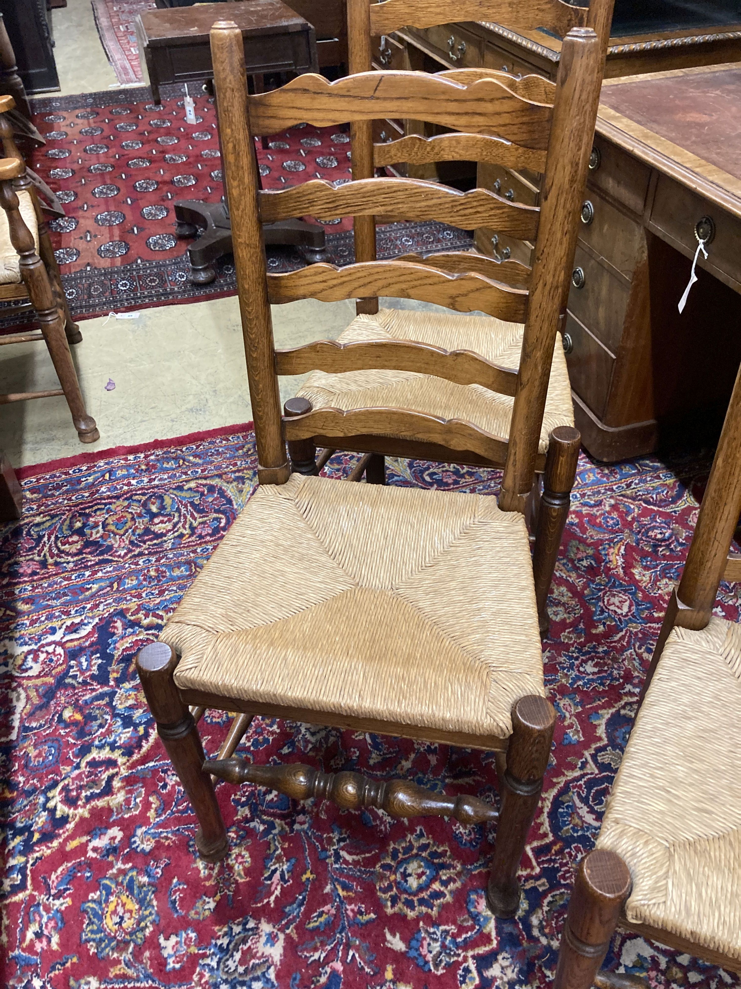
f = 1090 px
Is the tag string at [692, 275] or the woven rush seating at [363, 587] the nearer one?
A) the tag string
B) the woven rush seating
B
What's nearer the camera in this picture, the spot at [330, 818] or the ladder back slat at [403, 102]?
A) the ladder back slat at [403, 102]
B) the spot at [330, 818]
A
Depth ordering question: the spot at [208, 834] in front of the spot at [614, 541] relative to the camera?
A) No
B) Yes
B
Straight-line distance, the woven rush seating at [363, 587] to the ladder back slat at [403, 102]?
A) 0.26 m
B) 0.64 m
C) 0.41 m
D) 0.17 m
B
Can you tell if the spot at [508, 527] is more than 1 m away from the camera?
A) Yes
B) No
A
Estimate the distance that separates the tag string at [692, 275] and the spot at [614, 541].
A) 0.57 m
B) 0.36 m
A
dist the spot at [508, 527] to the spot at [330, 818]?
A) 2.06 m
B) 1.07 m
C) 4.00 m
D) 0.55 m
D
